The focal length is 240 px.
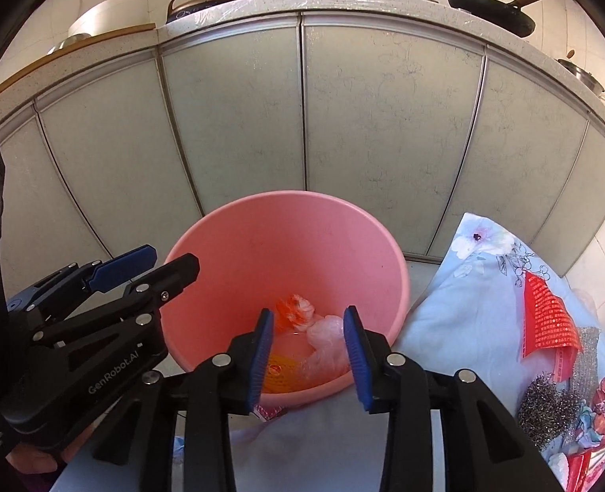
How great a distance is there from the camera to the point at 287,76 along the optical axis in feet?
1.452

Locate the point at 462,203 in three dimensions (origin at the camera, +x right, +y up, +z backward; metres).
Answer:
(0.440, 0.119, -0.564)

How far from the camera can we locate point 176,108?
53.4 cm

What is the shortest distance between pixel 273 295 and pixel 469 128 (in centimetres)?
55.3

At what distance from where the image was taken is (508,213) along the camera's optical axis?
528 mm

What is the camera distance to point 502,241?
206 millimetres

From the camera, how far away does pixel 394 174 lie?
56.6 cm

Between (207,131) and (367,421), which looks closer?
(367,421)

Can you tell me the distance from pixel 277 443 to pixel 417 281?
2.341 feet

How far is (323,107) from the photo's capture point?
0.484 meters

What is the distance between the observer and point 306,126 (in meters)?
0.528

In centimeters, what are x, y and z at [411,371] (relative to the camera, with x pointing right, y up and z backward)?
(3.7, -4.2, -6.9)

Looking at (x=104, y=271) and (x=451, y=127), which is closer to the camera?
(x=104, y=271)

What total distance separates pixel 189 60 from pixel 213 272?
54.5 centimetres

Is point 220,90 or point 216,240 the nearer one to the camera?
point 216,240

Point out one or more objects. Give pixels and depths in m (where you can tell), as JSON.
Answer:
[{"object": "orange-and-white crumpled wrapper", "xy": [295, 307], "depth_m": 0.371}, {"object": "crumpled clear plastic bag", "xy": [327, 339]}, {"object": "red net sheet", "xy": [545, 318]}, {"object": "floral cloth", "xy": [466, 307], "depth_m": 0.172}, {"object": "steel-wool scrubber", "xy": [545, 410]}, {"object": "pink bucket", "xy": [287, 243], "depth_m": 0.321}]

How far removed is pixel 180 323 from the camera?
0.194 metres

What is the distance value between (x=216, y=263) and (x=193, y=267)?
140mm
